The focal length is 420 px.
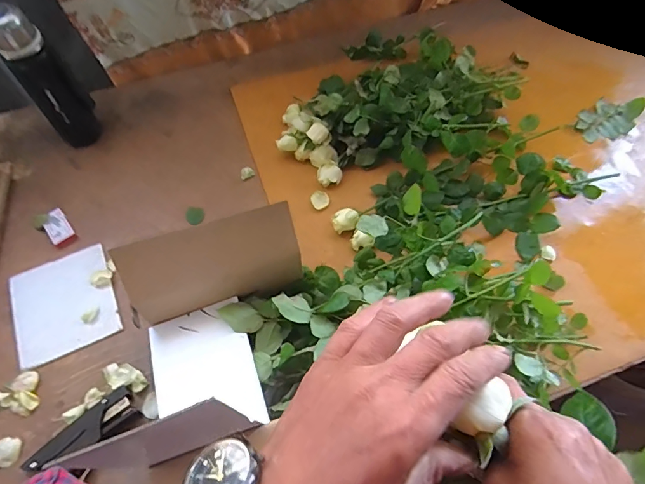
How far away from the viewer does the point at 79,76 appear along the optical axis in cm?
90.4

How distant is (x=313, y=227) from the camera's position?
0.74m

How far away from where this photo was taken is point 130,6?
2.737 ft

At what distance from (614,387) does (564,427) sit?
3.454 feet

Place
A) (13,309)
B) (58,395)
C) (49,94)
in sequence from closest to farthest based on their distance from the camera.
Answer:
1. (58,395)
2. (13,309)
3. (49,94)

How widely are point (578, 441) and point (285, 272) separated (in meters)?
0.37

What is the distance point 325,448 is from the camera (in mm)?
205

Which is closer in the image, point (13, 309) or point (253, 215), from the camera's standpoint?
point (253, 215)

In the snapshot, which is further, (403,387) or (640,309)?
(640,309)

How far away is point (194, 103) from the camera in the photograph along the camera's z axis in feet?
2.96

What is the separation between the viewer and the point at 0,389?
0.62m

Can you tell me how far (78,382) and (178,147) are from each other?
44.5cm

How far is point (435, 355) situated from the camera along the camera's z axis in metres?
0.23

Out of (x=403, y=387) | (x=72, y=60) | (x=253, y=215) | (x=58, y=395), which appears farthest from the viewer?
(x=72, y=60)

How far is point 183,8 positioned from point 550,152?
31.08 inches

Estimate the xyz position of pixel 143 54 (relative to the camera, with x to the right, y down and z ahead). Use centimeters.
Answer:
(-38.8, -40.7, 91.9)

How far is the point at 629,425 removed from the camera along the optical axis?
1.05m

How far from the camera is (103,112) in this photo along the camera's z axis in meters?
0.86

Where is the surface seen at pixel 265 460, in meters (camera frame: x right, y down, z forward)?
(-0.029, 0.112, 0.216)

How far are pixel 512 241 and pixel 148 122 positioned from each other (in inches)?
29.08

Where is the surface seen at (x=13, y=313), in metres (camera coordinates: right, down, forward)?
(-0.496, 0.115, 0.680)

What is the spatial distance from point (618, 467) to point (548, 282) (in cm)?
48.6

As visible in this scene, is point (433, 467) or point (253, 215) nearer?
point (433, 467)
